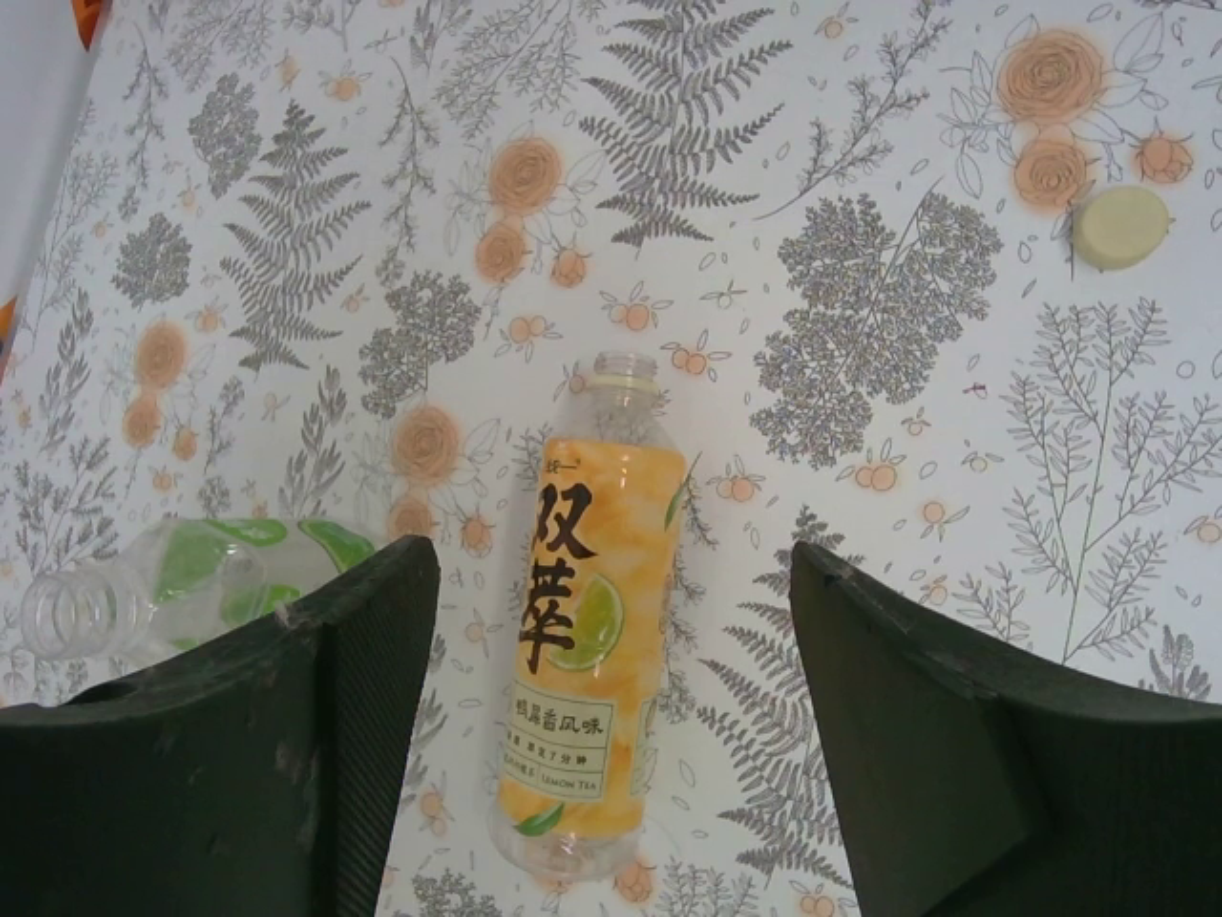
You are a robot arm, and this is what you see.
In this picture, how far from the camera is the slim bottle at x=197, y=577? Answer: 276 mm
How broad is the yellow-labelled bottle at x=579, y=759? Answer: 56 mm
Figure out the length of the yellow-labelled bottle at x=579, y=759. Answer: 210 mm
Estimate how far from the lens the yellow-labelled bottle at x=579, y=759 is. Answer: 288 mm
